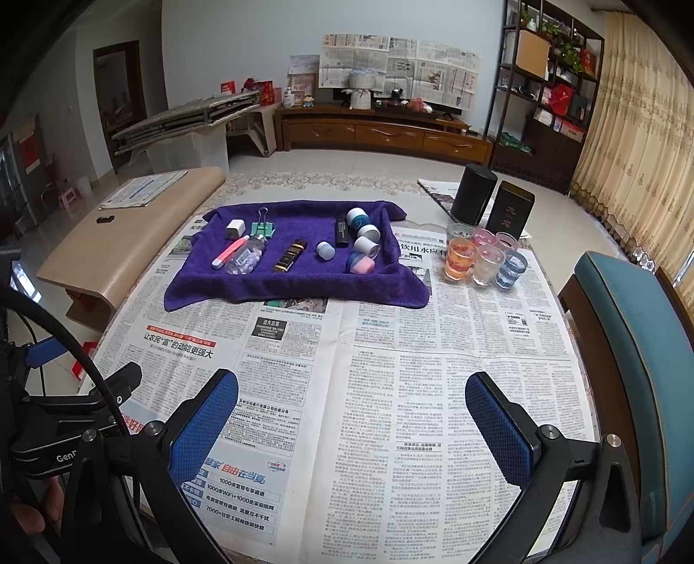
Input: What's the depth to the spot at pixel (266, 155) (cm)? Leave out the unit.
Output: 191.4
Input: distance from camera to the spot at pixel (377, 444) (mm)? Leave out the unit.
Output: 242
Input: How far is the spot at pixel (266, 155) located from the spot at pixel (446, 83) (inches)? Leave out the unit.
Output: 63.0
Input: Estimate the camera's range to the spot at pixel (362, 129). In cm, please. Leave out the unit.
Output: 184.2
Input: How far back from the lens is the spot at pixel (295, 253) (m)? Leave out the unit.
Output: 0.410
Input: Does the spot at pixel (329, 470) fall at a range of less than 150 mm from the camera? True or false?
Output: false
